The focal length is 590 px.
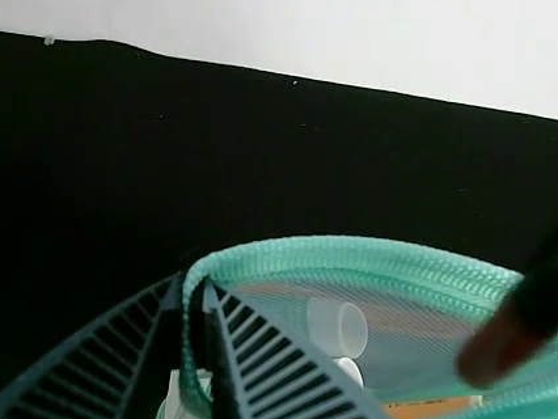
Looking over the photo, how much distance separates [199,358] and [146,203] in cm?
17.4

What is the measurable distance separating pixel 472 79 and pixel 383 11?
0.07 m

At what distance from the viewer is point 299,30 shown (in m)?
0.34

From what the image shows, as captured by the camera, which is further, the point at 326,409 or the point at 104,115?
the point at 104,115

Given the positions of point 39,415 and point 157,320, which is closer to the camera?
point 39,415

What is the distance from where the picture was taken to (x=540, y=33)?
0.35m

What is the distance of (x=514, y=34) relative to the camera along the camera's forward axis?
0.35m

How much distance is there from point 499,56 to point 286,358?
29.4cm

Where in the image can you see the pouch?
(413, 345)

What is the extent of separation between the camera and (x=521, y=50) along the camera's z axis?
0.35 metres

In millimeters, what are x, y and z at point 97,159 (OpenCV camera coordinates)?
(-95, -26, 304)

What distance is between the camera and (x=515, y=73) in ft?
1.16

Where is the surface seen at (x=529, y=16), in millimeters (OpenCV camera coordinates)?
(144, -111, 351)

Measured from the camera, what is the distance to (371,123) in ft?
1.11

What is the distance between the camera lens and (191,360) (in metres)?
0.14

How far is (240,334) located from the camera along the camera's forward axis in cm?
12.2

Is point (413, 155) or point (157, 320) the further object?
point (413, 155)

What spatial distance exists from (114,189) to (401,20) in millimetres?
188
